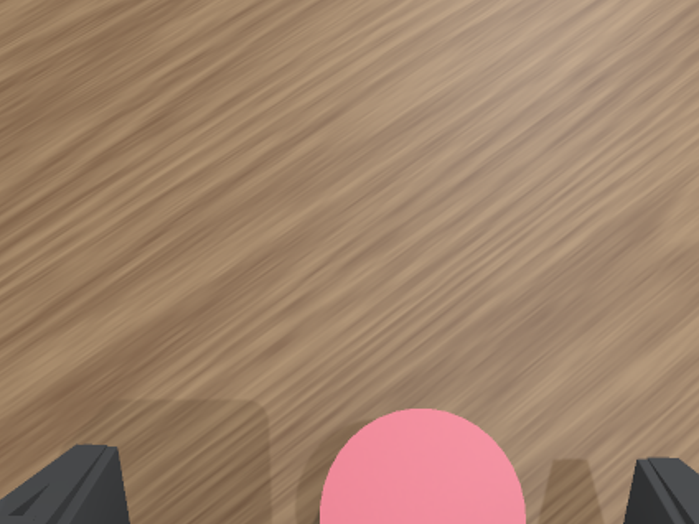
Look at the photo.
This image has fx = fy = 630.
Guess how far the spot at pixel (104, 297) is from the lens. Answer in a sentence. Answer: The distance from the camera to the spot at pixel (104, 297) is 120 millimeters.
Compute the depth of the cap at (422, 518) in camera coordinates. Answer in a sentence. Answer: From the lens, the cap at (422, 518) is about 86 millimeters away.
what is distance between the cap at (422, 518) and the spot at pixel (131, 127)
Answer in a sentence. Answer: The actual distance between the cap at (422, 518) and the spot at pixel (131, 127) is close to 95 millimeters.
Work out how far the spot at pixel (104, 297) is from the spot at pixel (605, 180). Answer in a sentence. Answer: The estimated distance from the spot at pixel (605, 180) to the spot at pixel (104, 297) is 101 millimeters.
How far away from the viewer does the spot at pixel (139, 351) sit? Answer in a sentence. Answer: The distance from the camera to the spot at pixel (139, 351) is 117 millimeters.
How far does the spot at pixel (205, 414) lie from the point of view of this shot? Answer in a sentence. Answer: The spot at pixel (205, 414) has a depth from the camera of 113 millimeters.
